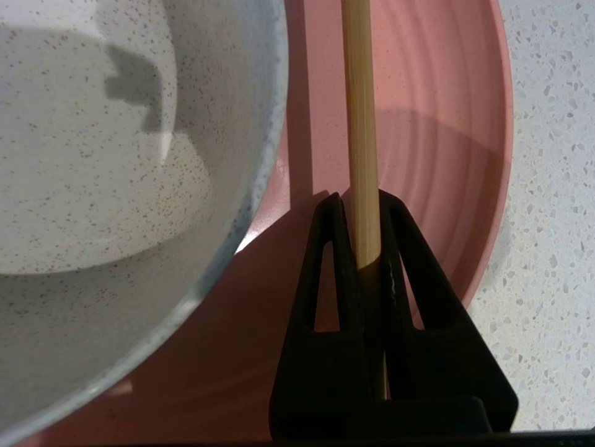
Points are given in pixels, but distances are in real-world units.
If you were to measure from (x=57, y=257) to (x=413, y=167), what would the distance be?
0.106m

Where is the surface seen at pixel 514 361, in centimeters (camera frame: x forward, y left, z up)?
(15.3, -8.6, -5.5)

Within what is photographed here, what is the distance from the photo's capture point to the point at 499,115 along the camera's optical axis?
11.7 cm

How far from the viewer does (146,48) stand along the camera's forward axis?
0.368ft

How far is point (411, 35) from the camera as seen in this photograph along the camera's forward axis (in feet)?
0.423

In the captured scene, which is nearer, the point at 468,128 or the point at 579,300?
the point at 468,128

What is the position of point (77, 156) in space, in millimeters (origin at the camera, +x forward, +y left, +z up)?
(108, 57, 17)

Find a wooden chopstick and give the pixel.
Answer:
[359, 124]

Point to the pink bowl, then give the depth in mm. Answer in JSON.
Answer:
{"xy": [463, 155], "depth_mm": 126}

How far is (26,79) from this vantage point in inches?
4.15

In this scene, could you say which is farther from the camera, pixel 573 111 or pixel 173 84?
pixel 573 111

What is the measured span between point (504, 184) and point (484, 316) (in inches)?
2.27

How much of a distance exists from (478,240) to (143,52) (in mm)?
109

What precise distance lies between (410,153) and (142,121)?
0.082 meters

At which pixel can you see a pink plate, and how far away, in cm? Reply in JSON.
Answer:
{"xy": [456, 124], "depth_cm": 12.8}

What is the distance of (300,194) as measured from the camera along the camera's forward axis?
127mm

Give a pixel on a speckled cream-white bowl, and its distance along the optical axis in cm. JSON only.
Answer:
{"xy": [54, 155], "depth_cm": 10.7}

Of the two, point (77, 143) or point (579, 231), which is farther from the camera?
point (579, 231)

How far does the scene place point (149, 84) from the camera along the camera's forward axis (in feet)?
0.371

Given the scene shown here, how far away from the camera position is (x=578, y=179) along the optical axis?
16.5 cm

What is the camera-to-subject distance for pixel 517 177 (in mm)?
154
